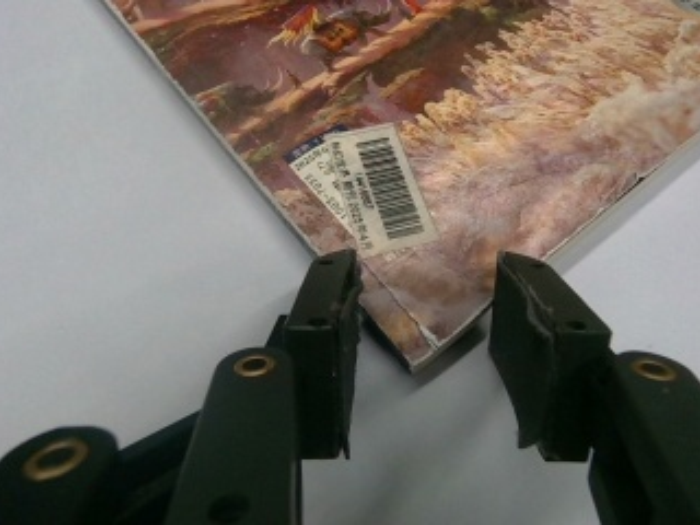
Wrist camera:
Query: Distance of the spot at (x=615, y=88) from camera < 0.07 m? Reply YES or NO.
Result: NO
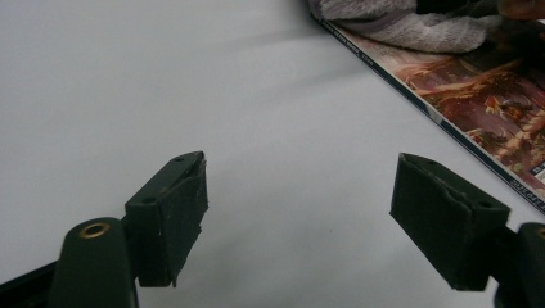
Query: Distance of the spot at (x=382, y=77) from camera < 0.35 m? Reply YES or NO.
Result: YES
